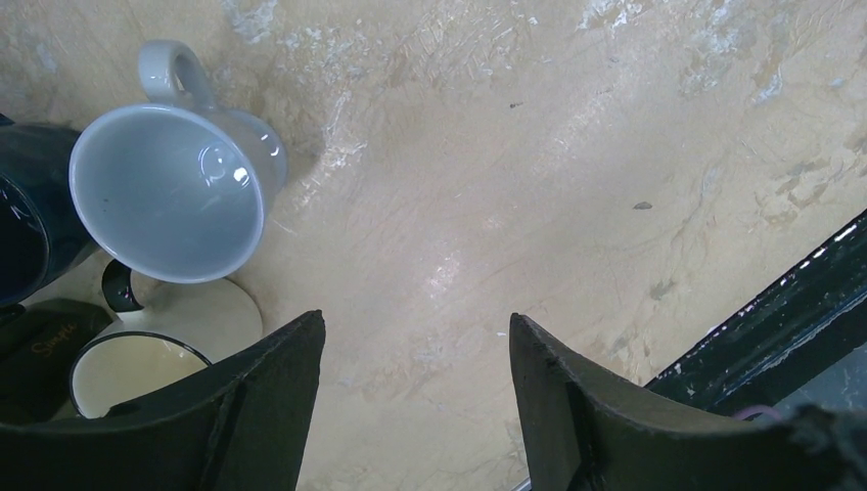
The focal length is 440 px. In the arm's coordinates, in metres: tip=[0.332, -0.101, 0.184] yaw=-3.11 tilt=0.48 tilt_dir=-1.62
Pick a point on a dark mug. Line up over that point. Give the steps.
Dark mug: pixel (25, 235)
Where the gripper would land: (417, 196)
Offset right in the picture ≈ -0.208 m
Offset up in the picture ≈ -0.001 m
Picture right, in the arm's axes = (cos(yaw), sin(yaw)) = (cos(-3.11), sin(-3.11)) = (-1.000, -0.032)
Picture up, in the arm's axes = (-sin(yaw), cos(yaw)) = (0.032, -1.000)
Move = offset right × picture right + offset up × picture up = -0.208 × (-1.000, -0.032) + (-0.001) × (0.032, -1.000) = (0.208, 0.008) m
Goal = tip + move = (0.332, -0.101) + (0.208, 0.008) = (0.540, -0.093) m
Length of the move = √(0.208² + 0.008²) = 0.208 m
Already lined up (within 0.02 m)? 0.208 ≥ 0.02, so no
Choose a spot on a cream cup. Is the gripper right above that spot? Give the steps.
Cream cup: pixel (127, 373)
Where the gripper would land: (417, 196)
Offset right in the picture ≈ -0.169 m
Offset up in the picture ≈ -0.084 m
Picture right, in the arm's axes = (cos(yaw), sin(yaw)) = (cos(-3.11), sin(-3.11)) = (-1.000, -0.032)
Picture up, in the arm's axes = (-sin(yaw), cos(yaw)) = (0.032, -1.000)
Move = offset right × picture right + offset up × picture up = -0.169 × (-1.000, -0.032) + (-0.084) × (0.032, -1.000) = (0.166, 0.089) m
Goal = tip + move = (0.332, -0.101) + (0.166, 0.089) = (0.498, -0.012) m
Length of the move = √(0.166² + 0.089²) = 0.188 m
Lined up (within 0.02 m)? 0.188 ≥ 0.02, so no
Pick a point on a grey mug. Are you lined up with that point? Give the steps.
Grey mug: pixel (169, 188)
Where the gripper would land: (417, 196)
Offset right in the picture ≈ -0.132 m
Offset up in the picture ≈ 0.021 m
Picture right, in the arm's axes = (cos(yaw), sin(yaw)) = (cos(-3.11), sin(-3.11)) = (-1.000, -0.032)
Picture up, in the arm's axes = (-sin(yaw), cos(yaw)) = (0.032, -1.000)
Move = offset right × picture right + offset up × picture up = -0.132 × (-1.000, -0.032) + 0.021 × (0.032, -1.000) = (0.133, -0.017) m
Goal = tip + move = (0.332, -0.101) + (0.133, -0.017) = (0.465, -0.118) m
Length of the move = √(0.133² + (-0.017)²) = 0.134 m
Lined up (within 0.02 m)? 0.134 ≥ 0.02, so no
